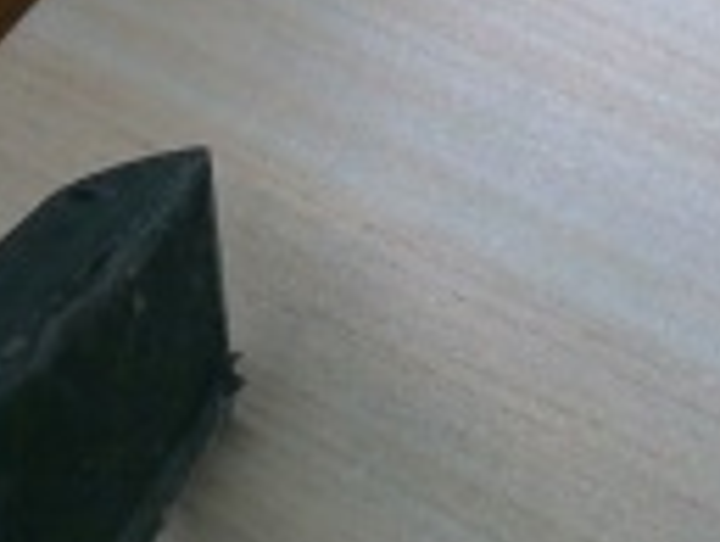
Question: Estimate how far from the lens pixel column 281, row 108 is. A rough figure will do.
Answer: Roughly 5 inches.

Question: How far is pixel column 203, row 315 located from pixel column 426, row 293? A rough figure will do.
Answer: 1 inch

Question: Looking at this photo, what's the depth of pixel column 655, row 226? A rough figure will do.
Answer: 4 inches, roughly.

Question: Find the distance between pixel column 203, row 315 and the camera. A rough figure will do.
Answer: It's roughly 4 inches from the lens.

Question: So is pixel column 426, row 293 further from the camera than 2 inches, would you say?
Answer: Yes.

